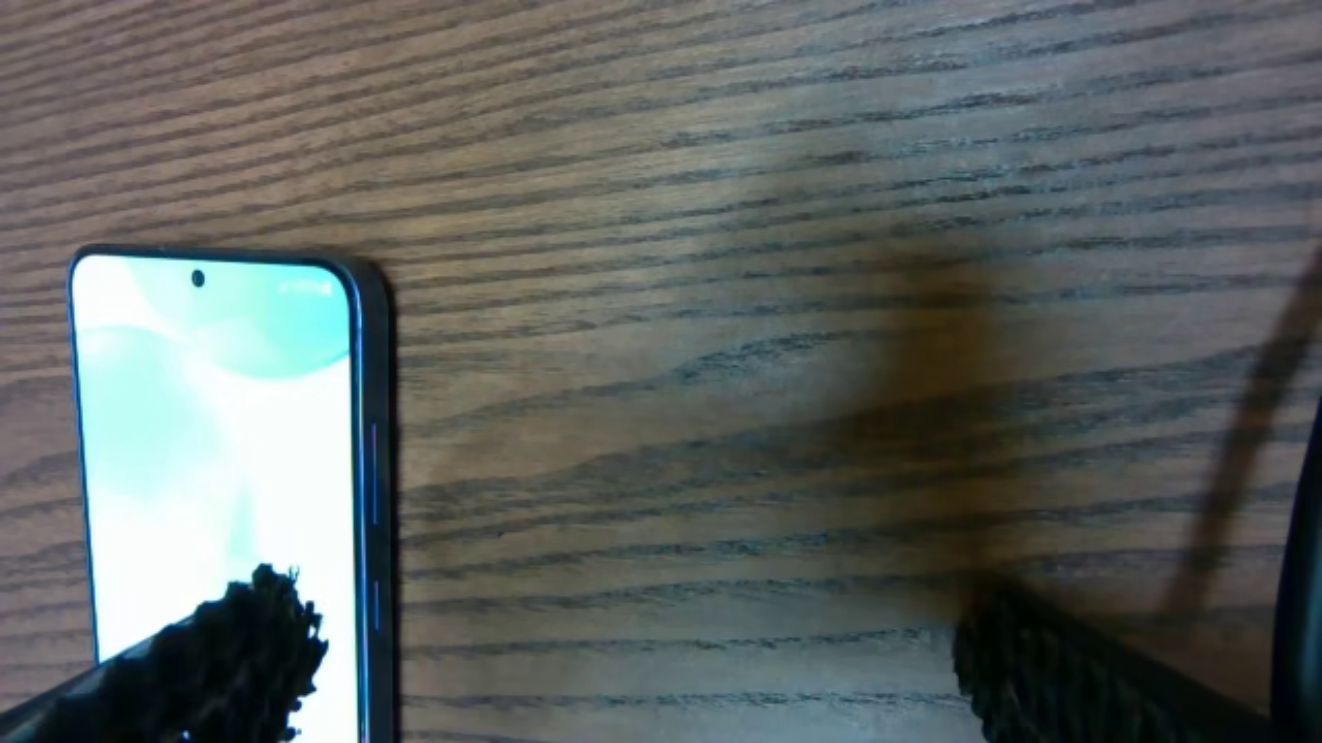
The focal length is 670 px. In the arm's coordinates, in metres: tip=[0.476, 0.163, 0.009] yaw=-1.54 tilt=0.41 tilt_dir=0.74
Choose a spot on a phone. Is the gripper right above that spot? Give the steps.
Phone: pixel (232, 341)
Spot straight below the gripper: (682, 566)
Error right in the picture ≈ -0.086 m
Error up in the picture ≈ 0.036 m
Picture right, in the arm's axes = (cos(yaw), sin(yaw)) = (cos(-1.54), sin(-1.54)) = (0.031, -1.000)
Picture up, in the arm's axes = (-sin(yaw), cos(yaw)) = (1.000, 0.031)
Move = error right × picture right + error up × picture up = -0.086 × (0.031, -1.000) + 0.036 × (1.000, 0.031) = (0.033, 0.087) m
Target = tip + move = (0.476, 0.163) + (0.033, 0.087) = (0.509, 0.250) m
Length of the move = √(0.033² + 0.087²) = 0.093 m
Lined up (within 0.02 m)? 0.093 ≥ 0.02, so no
